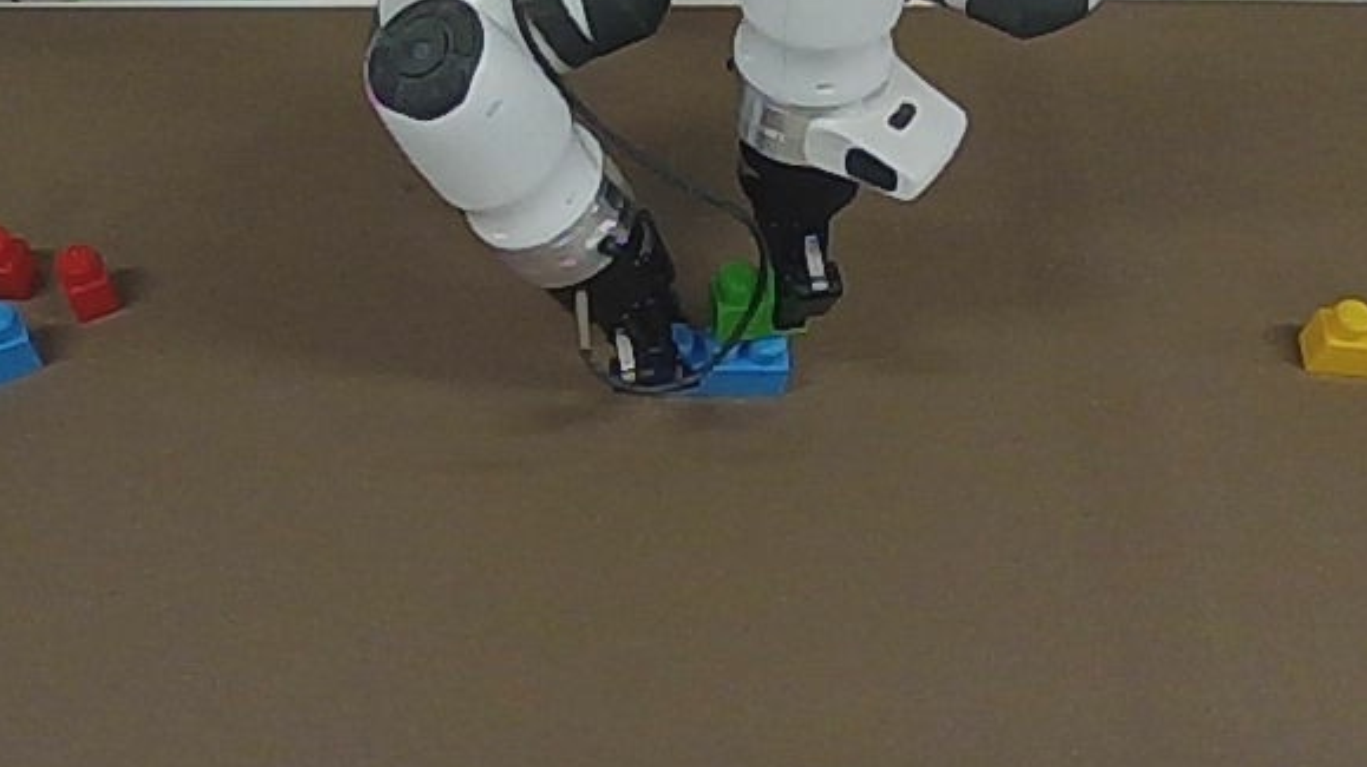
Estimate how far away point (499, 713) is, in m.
0.88
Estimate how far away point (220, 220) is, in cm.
110.3
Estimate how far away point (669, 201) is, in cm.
111.5
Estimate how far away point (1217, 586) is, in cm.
93.8
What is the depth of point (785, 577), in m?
0.94
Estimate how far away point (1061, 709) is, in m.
0.89
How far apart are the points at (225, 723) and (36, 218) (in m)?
0.43
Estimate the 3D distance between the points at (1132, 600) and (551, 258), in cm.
44.3
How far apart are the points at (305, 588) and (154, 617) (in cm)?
9.6
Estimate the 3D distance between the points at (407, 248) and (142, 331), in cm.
20.0
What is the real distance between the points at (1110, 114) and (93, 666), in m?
0.86
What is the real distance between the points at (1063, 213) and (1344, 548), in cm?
30.9
